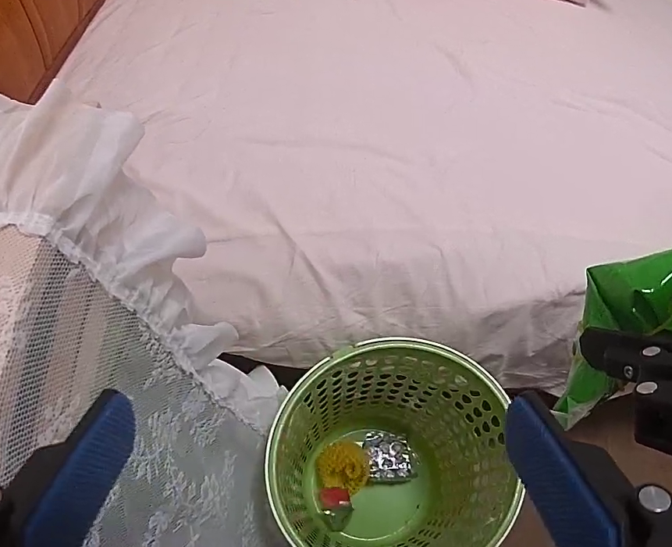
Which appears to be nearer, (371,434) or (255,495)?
(255,495)

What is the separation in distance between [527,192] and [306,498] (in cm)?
54.4

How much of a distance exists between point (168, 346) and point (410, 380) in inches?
13.34

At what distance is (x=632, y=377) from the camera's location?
0.503ft

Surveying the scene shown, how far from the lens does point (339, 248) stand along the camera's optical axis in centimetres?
59.5

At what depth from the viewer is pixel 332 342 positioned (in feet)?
1.93

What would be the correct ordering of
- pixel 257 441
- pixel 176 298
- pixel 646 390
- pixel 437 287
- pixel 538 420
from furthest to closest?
pixel 437 287, pixel 257 441, pixel 176 298, pixel 646 390, pixel 538 420

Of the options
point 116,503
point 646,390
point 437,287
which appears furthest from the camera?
point 437,287

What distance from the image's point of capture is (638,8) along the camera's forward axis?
109.5 cm

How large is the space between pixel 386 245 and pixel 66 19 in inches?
31.20

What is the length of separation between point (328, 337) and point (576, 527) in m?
0.52

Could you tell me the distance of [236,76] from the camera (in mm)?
759

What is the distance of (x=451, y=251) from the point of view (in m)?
0.60

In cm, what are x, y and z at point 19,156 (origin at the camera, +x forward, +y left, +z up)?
(23.3, 18.5, 6.9)

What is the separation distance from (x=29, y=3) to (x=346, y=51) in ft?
1.96

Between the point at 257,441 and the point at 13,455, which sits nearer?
the point at 13,455

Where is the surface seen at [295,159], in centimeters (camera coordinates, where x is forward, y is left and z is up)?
(66.6, 5.7, 16.1)

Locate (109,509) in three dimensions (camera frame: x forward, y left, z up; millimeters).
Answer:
(252, 141, -149)

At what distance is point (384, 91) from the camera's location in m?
0.75

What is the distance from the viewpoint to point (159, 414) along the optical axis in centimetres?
32.4

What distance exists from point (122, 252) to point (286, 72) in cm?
59.2

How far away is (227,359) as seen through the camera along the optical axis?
2.027 feet
